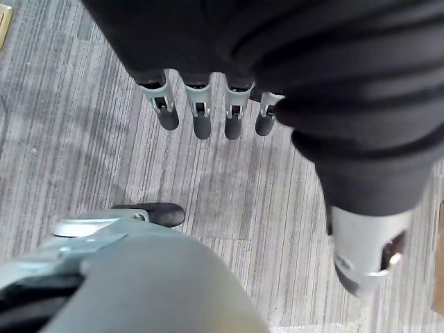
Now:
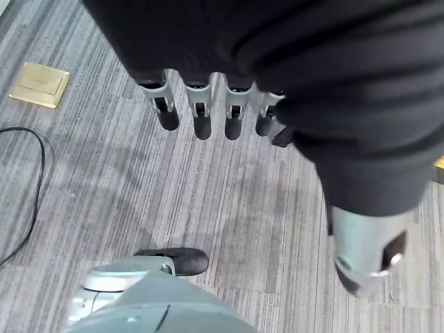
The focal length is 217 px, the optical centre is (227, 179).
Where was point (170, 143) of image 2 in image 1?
[137, 93]
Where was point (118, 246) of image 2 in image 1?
[91, 202]
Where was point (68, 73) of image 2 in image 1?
[10, 8]
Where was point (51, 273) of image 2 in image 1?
[23, 230]
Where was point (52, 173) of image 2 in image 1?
[7, 126]
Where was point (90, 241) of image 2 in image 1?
[60, 197]
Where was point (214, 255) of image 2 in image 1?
[190, 209]
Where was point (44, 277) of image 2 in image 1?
[15, 234]
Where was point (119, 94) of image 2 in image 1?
[73, 33]
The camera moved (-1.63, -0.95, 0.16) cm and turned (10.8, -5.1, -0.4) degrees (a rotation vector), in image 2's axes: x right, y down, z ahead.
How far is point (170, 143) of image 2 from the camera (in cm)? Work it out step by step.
In image 1: (137, 93)
Lens distortion: small
Without the rotation = (137, 93) rotated by (-10.8, 5.1, 0.4) degrees = (163, 139)
Disparity in x = 163 - 170 = -7 px, too small to triangulate
Depth by eye ~ 62.7 cm
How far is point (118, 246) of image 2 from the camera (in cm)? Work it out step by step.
In image 1: (91, 202)
Lens distortion: small
Without the rotation = (91, 202) rotated by (-10.8, 5.1, 0.4) degrees = (112, 242)
Disparity in x = 112 - 118 = -6 px, too small to triangulate
Depth by eye ~ 55.2 cm
